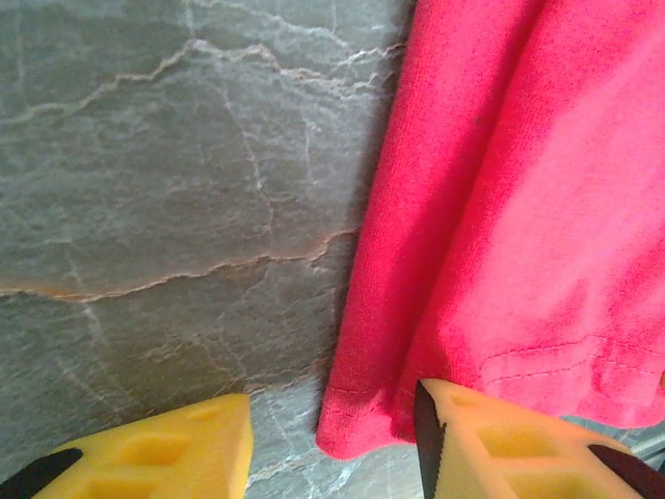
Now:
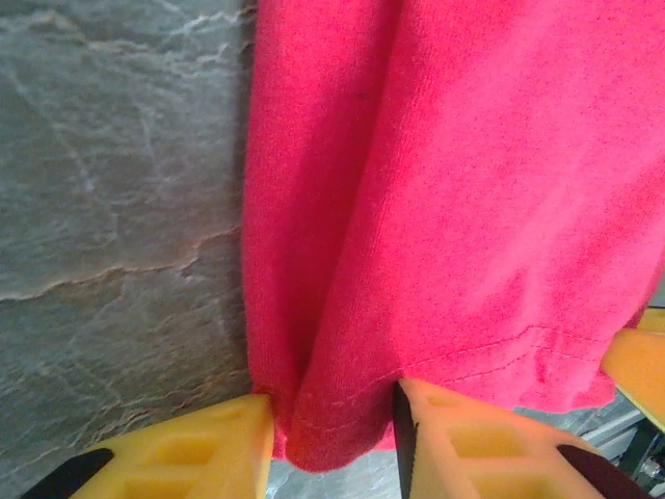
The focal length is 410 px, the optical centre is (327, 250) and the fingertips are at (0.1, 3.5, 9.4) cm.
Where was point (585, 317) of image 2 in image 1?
[640, 328]
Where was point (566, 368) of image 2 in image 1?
[622, 378]
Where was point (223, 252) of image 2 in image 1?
[346, 247]
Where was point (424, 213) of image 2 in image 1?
[514, 222]
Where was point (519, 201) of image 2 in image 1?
[590, 217]
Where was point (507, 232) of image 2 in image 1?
[576, 244]
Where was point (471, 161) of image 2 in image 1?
[557, 180]
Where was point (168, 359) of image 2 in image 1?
[288, 340]
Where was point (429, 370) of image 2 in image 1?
[503, 364]
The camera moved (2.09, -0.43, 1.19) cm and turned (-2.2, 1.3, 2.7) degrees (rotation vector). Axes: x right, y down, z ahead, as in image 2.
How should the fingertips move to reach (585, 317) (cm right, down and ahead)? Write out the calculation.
In image 1: (640, 328)
Lens distortion: small
Corrected for the turn = (640, 328) rotated by (2.2, -1.3, -2.7) degrees = (627, 296)
Shift in x = 627 - 585 = 42 px
Pixels from centre = 627 - 327 = 300 px
Depth = (focal length * move right - pixels from centre * move ahead) / shift = (410 * 2.09 - 300 * 1.19) / 42 = (856.9 - 357) / 42 = 499.9 / 42 = 11.9 cm
Right of the camera = (x - centre x) * depth / focal length = (585 - 327) * 11.9 / 410 = 7.5 cm
Down from the camera = (y - centre y) * depth / focal length = (317 - 250) * 11.9 / 410 = 1.9 cm
Offset = (right, down, depth) - fingertips = (7.5, 1.9, 11.9) - (0.1, 3.5, 9.4) = (7.4, -1.6, 2.5) cm
If I closed now, would that point be between the fingertips? no
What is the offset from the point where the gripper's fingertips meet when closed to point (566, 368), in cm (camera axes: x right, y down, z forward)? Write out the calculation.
In image 1: (622, 378)
Lens distortion: small
Corrected for the turn = (622, 378) rotated by (2.2, -1.3, -2.7) degrees = (610, 346)
Shift in x = 610 - 566 = 44 px
Pixels from centre = 610 - 327 = 283 px
Depth = (focal length * move right - pixels from centre * move ahead) / shift = (410 * 2.09 - 283 * 1.19) / 44 = (856.9 - 336.77) / 44 = 520.13 / 44 = 11.8 cm
Right of the camera = (x - centre x) * depth / focal length = (566 - 327) * 11.8 / 410 = 6.9 cm
Down from the camera = (y - centre y) * depth / focal length = (368 - 250) * 11.8 / 410 = 3.4 cm
Offset = (right, down, depth) - fingertips = (6.9, 3.4, 11.8) - (0.1, 3.5, 9.4) = (6.8, -0.1, 2.4) cm
If I closed now, would that point be between the fingertips? no
